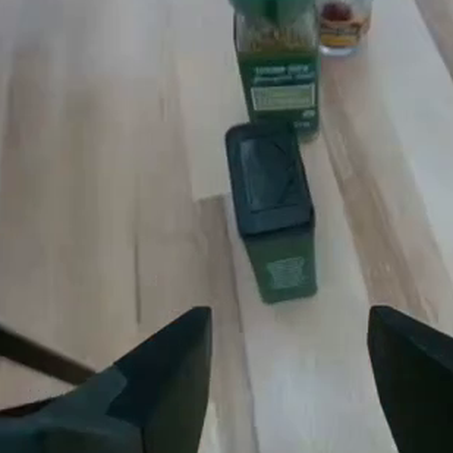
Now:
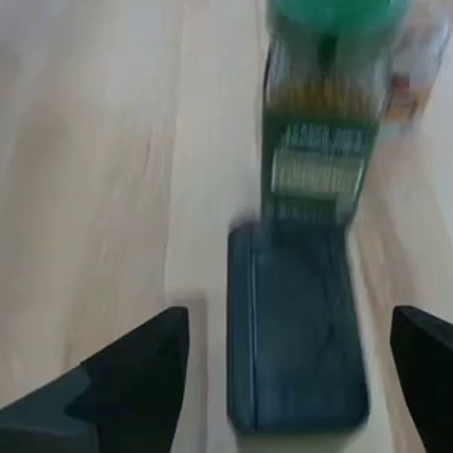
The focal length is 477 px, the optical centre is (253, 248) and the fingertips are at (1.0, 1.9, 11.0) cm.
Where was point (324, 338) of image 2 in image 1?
[286, 184]
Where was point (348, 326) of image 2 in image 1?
[302, 178]
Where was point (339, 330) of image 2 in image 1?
[295, 179]
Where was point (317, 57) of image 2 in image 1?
[265, 15]
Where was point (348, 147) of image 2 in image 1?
[300, 74]
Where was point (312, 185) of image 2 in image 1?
[282, 105]
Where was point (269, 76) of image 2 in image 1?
[236, 33]
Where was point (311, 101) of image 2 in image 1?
[267, 45]
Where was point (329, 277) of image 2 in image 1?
[286, 148]
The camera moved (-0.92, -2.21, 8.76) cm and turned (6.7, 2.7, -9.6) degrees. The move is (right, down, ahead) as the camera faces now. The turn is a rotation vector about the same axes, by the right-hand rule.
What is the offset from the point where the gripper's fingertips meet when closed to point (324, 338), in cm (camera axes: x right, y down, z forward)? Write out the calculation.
In image 1: (286, 184)
Lens distortion: small
With the camera's turn undone = (286, 184) rotated by (-6.7, -2.7, 9.6) degrees = (269, 244)
Disparity in y = 244 - 338 = -94 px
Pixels from centre = 244 - 248 = -4 px
Depth = (focal length × move down - pixels from centre × move ahead) / disparity = (477 × (-2.21) - (-4) × 8.76) / (-94) = (-1054.17 - (-35.04)) / (-94) = -1019.13 / (-94) = 10.8 cm
Right of the camera = (x - centre x) × depth / focal length = (324 - 253) × 10.8 / 477 = 1.6 cm
Down from the camera = (y - centre y) × depth / focal length = (338 - 248) × 10.8 / 477 = 2.0 cm
Offset = (right, down, depth) - fingertips = (1.6, 2.0, 10.8) - (1.0, 1.9, 11.0) = (0.6, 0.1, -0.2) cm
Between the fingers? yes
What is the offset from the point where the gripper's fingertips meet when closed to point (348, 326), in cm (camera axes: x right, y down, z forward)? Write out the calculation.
In image 1: (302, 178)
Lens distortion: small
With the camera's turn undone = (302, 178) rotated by (-6.7, -2.7, 9.6) degrees = (285, 241)
Disparity in y = 241 - 326 = -85 px
Pixels from centre = 241 - 248 = -7 px
Depth = (focal length × move down - pixels from centre × move ahead) / disparity = (477 × (-2.21) - (-7) × 8.76) / (-85) = (-1054.17 - (-61.32)) / (-85) = -992.85 / (-85) = 11.7 cm
Right of the camera = (x - centre x) × depth / focal length = (348 - 253) × 11.7 / 477 = 2.3 cm
Down from the camera = (y - centre y) × depth / focal length = (326 - 248) × 11.7 / 477 = 1.9 cm
Offset = (right, down, depth) - fingertips = (2.3, 1.9, 11.7) - (1.0, 1.9, 11.0) = (1.3, 0.0, 0.7) cm
Between the fingers? maybe
